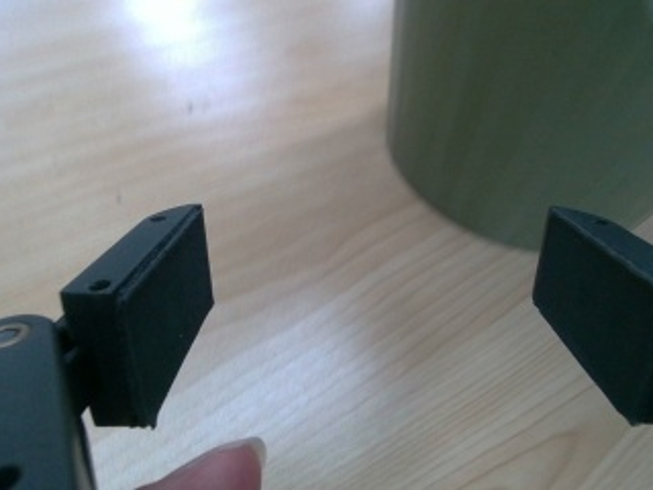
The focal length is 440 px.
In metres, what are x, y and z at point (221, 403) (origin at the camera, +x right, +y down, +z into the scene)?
(-0.042, 0.063, 0.179)

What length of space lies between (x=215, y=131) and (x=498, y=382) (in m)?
0.21

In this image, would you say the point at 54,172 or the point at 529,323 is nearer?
the point at 529,323

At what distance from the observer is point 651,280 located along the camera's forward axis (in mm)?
70

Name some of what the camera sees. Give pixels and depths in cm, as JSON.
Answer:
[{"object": "bucket", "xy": [529, 101], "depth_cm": 15.9}]

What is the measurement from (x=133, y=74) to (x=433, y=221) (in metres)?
0.22

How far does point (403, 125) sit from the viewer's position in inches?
9.05

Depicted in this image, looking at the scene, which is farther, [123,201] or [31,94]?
[31,94]

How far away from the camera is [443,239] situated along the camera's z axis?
228 mm

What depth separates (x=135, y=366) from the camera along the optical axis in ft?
0.24

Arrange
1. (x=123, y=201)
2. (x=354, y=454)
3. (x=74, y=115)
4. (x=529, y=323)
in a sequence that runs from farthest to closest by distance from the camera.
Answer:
(x=74, y=115) > (x=123, y=201) > (x=529, y=323) > (x=354, y=454)

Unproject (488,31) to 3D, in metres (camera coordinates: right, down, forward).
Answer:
(0.057, -0.075, 0.152)

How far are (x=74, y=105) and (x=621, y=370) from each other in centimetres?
31.0

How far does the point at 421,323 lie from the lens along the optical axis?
0.659 feet

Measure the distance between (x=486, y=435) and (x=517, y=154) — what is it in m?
0.12

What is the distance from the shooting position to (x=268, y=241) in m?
0.22

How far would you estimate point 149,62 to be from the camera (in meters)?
0.31

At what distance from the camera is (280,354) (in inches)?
7.53
